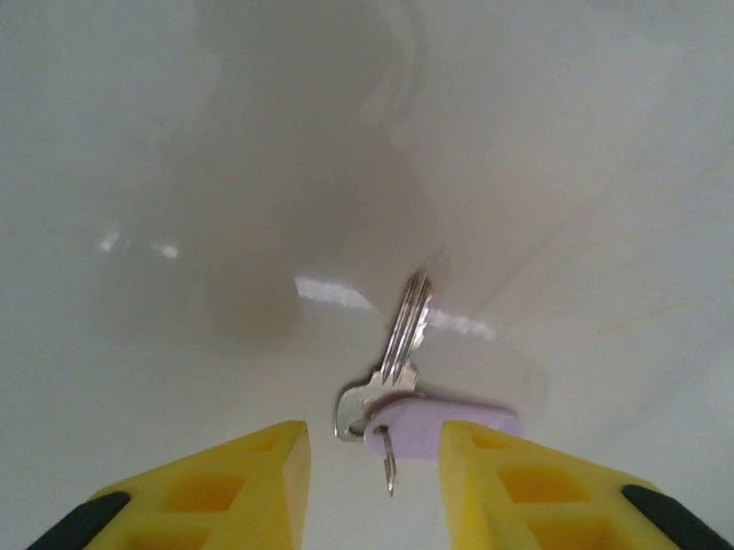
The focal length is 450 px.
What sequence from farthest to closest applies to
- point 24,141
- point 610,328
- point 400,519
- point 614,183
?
point 400,519
point 610,328
point 614,183
point 24,141

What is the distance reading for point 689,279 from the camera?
117 millimetres

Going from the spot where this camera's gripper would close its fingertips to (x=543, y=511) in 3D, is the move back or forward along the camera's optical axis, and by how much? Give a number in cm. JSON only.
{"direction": "back", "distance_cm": 3.5}

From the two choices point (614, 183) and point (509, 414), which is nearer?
point (614, 183)

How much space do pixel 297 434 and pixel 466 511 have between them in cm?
3.2

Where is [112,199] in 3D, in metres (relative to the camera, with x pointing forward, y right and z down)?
(0.085, -0.048, -0.014)

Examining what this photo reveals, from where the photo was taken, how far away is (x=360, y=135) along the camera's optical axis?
0.087 m

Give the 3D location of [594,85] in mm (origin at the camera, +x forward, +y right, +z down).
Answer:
(89, 45, -37)

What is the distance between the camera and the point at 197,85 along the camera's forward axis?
0.078 meters

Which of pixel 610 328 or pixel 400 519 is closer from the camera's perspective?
pixel 610 328

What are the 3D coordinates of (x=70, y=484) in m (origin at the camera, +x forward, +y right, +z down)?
(0.119, -0.079, 0.056)

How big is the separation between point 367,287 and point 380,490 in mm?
74

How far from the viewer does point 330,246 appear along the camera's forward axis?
9.7cm

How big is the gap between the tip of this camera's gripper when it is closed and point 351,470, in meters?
0.046

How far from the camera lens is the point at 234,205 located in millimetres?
89

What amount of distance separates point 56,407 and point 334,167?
87 mm

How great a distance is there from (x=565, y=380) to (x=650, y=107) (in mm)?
74

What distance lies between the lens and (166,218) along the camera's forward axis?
0.290ft

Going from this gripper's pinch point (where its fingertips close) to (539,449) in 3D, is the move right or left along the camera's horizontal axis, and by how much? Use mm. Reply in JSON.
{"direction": "right", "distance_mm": 27}

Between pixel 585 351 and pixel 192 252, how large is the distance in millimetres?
105

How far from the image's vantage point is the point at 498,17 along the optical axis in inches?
3.15

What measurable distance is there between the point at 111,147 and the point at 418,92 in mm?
57

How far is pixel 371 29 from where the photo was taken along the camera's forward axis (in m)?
0.078

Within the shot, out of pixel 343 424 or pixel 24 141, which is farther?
pixel 343 424

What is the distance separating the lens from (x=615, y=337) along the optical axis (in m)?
0.123

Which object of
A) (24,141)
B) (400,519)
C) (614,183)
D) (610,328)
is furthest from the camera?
(400,519)

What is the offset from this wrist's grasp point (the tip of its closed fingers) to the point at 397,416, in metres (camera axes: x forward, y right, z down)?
(0.029, 0.007, 0.004)
